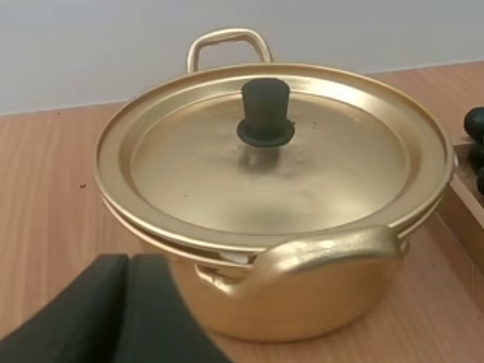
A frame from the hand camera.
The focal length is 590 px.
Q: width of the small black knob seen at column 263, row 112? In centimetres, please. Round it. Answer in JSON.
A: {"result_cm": 2}
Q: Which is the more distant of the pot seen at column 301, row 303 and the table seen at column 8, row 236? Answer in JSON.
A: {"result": "table"}
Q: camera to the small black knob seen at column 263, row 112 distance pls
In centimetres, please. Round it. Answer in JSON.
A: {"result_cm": 27}
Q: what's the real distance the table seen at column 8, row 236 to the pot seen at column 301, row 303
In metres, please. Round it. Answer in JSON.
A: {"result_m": 0.19}
